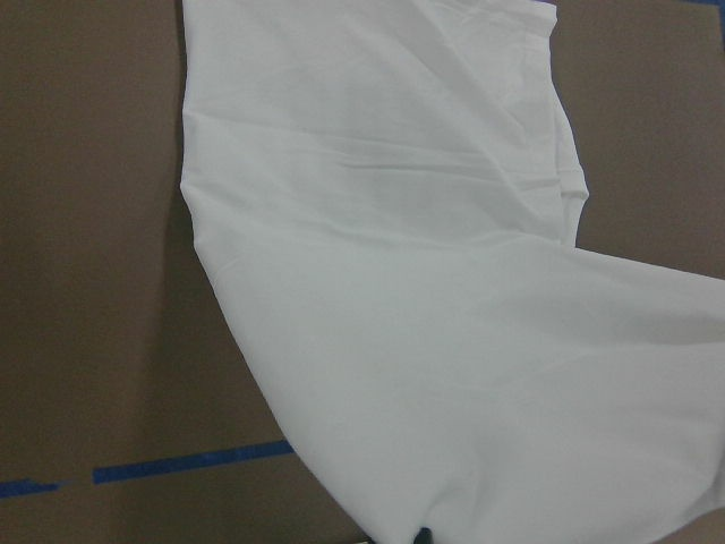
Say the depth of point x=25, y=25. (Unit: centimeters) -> Close to 36.4 centimeters.
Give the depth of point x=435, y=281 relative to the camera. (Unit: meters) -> Estimated at 0.414 meters.
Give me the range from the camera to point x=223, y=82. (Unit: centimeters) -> It's 39.5 centimeters away.
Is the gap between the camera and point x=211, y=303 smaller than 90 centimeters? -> Yes.
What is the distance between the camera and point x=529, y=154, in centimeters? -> The camera is 46.6 centimeters from point x=529, y=154.
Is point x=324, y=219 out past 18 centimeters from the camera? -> Yes.
